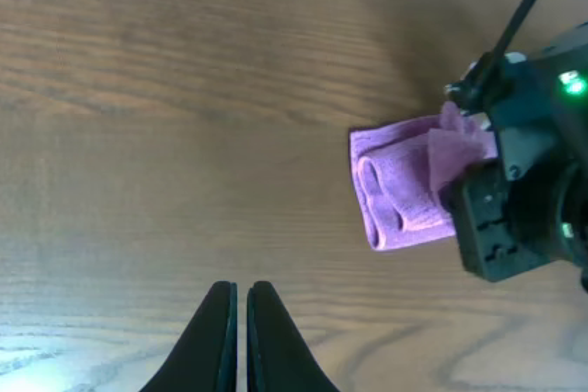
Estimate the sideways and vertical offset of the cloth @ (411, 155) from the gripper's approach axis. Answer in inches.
right 6.2 inches / down 4.7 inches
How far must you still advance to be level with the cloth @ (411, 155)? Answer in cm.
29.6 centimetres
